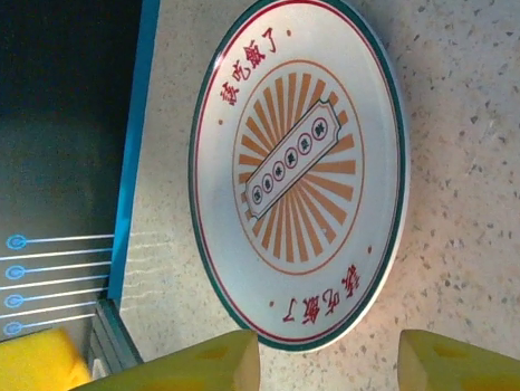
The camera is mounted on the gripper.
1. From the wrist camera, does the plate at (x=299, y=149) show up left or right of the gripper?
Left.
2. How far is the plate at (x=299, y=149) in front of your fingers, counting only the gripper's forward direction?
143mm.
